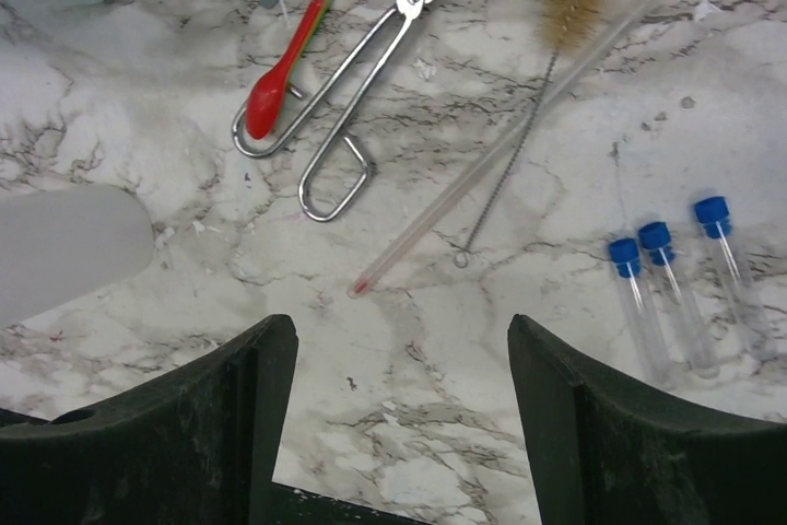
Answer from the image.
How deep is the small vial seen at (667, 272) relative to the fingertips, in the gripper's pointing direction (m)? About 0.065 m
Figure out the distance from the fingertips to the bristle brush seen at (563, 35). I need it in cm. About 15.5 cm
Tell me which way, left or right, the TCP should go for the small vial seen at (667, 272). Right
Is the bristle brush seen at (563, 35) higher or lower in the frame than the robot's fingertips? Higher
